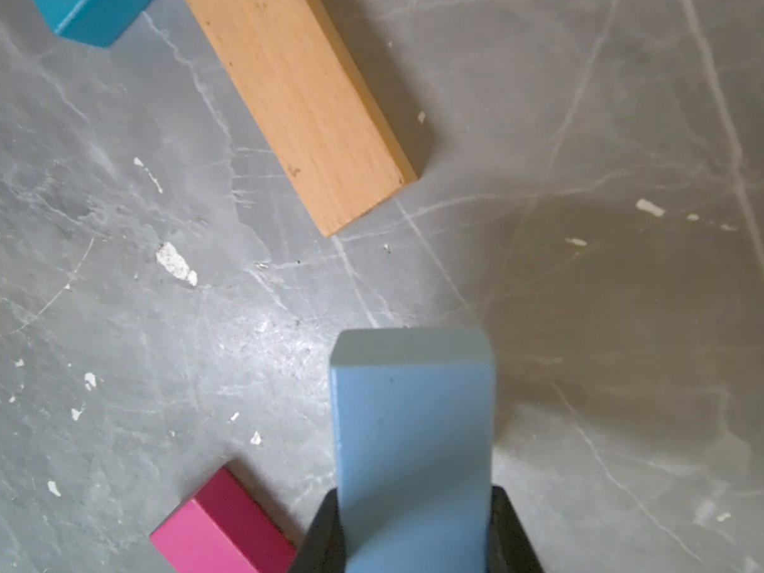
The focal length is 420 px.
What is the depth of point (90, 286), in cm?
14.2
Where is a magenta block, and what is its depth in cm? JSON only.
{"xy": [220, 540], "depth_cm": 13.6}
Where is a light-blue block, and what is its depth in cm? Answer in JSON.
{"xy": [413, 380], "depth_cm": 7.4}
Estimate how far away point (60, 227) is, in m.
0.139
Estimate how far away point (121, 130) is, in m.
0.127
